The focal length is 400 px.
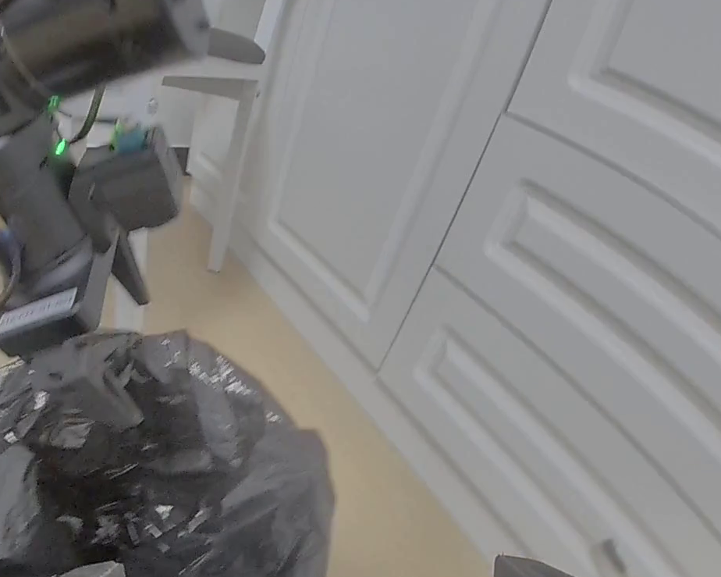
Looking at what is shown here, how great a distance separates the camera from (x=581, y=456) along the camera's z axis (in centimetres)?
36.1

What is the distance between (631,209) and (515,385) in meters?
0.206

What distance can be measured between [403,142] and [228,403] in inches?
15.46

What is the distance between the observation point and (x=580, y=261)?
1.186 feet

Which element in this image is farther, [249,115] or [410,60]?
[249,115]

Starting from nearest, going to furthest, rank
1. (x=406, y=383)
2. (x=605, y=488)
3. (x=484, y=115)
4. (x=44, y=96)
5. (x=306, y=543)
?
(x=44, y=96) → (x=306, y=543) → (x=605, y=488) → (x=484, y=115) → (x=406, y=383)

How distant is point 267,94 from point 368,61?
26.0 cm

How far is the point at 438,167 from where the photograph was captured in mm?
469

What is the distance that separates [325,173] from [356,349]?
27.0 cm

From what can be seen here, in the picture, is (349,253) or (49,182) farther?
(349,253)

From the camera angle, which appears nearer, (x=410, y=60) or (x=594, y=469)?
(x=594, y=469)

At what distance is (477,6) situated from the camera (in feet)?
1.318

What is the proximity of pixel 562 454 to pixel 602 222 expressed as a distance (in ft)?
0.745

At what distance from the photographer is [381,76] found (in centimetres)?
51.3

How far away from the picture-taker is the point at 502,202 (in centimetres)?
41.5

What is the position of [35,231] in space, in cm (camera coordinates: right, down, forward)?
(-12.7, -2.8, 13.1)

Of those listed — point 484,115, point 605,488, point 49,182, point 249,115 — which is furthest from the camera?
point 249,115

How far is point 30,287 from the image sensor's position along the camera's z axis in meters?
0.137

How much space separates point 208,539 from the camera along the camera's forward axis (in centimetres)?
18.4

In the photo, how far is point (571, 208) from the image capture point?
14.29 inches

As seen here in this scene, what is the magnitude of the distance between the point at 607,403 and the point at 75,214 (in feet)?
1.397

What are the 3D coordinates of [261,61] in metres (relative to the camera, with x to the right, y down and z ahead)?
(-0.140, -0.354, 0.583)

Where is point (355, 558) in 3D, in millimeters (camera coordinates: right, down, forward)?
(2, 306, 400)
